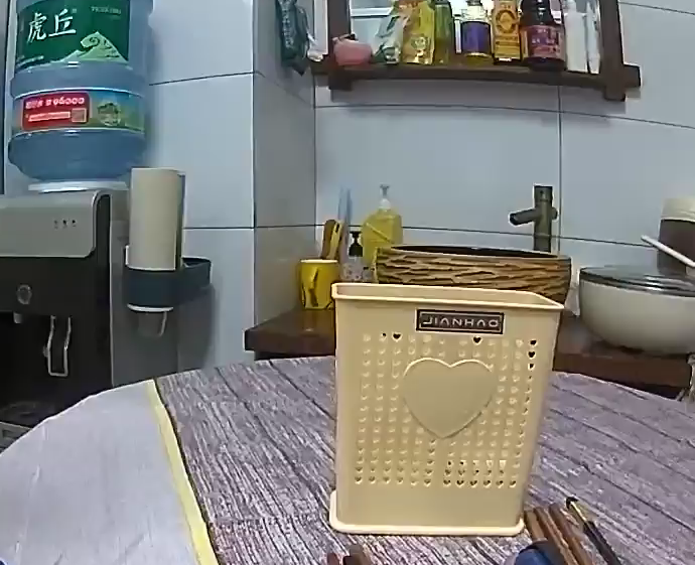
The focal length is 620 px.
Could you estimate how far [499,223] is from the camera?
140.9 cm

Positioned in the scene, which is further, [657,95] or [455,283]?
[657,95]

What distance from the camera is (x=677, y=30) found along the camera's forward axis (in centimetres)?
126.9

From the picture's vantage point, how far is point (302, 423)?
1.900 feet

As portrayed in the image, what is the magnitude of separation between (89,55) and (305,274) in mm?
651

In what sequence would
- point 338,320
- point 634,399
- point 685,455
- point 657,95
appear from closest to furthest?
point 338,320
point 685,455
point 634,399
point 657,95

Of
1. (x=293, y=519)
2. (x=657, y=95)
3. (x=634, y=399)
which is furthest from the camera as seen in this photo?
(x=657, y=95)

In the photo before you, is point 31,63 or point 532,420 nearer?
point 532,420

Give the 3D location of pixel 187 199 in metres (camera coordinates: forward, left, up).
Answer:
(1.149, 0.300, 0.162)

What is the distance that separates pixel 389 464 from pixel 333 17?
130.4cm

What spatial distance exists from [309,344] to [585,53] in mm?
898

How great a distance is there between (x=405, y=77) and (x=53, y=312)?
934 millimetres

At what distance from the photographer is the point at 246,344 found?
1.092m

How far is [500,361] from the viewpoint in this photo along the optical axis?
0.360m

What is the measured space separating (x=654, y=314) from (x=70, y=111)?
3.304 feet

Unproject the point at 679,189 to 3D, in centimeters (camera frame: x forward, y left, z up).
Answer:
(130.8, -78.9, 24.2)

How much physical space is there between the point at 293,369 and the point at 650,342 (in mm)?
599

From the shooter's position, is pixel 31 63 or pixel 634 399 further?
pixel 31 63

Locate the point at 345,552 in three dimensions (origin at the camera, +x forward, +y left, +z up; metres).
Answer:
(0.348, -0.002, -0.161)

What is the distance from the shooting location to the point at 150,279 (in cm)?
94.5

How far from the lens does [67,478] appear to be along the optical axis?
415mm

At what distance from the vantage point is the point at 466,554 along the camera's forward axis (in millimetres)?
351

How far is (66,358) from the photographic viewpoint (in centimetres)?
94.2
